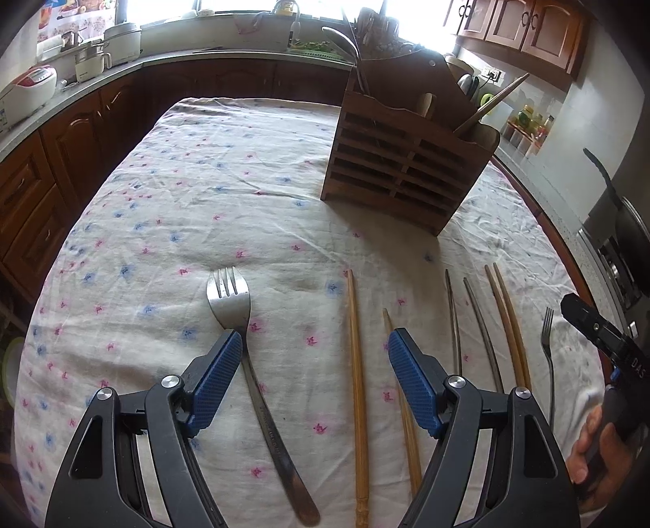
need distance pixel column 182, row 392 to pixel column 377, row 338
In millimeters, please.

About 137 mm, straight-line.

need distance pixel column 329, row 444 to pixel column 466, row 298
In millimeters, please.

About 184 mm, straight-line.

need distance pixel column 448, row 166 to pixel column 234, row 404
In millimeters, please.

About 254 mm, straight-line.

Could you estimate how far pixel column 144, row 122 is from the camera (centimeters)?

98.5 cm, roughly.

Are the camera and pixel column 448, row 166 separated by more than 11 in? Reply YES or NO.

NO.

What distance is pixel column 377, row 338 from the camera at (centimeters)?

Roughly 17.1 cm from the viewpoint.

